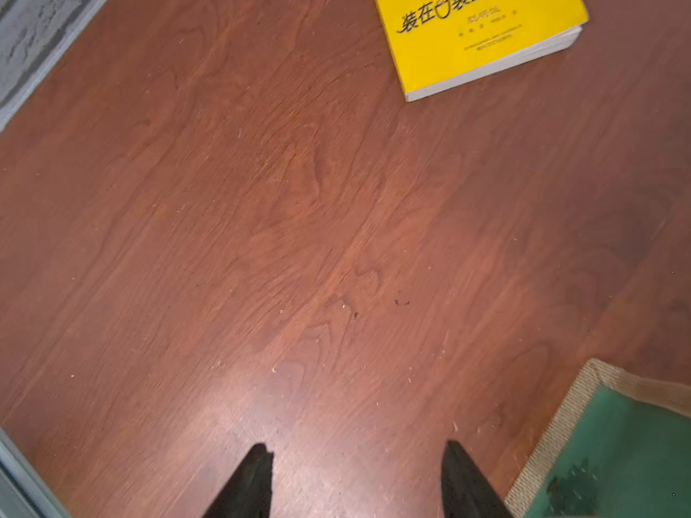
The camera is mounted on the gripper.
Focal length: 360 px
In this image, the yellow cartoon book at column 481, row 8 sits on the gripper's right.
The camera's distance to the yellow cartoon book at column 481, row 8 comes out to 282 millimeters.
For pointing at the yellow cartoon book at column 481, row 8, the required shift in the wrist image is up.
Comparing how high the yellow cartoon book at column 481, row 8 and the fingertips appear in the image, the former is higher.
